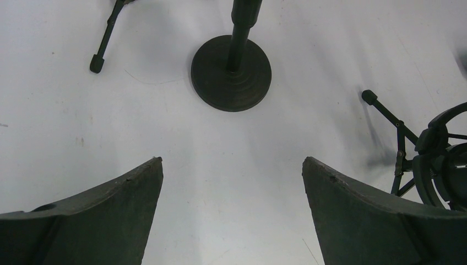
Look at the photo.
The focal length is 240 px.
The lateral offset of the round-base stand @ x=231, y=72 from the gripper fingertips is 0.3 centimeters to the left.
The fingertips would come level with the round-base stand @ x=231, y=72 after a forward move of 18.1 centimeters.
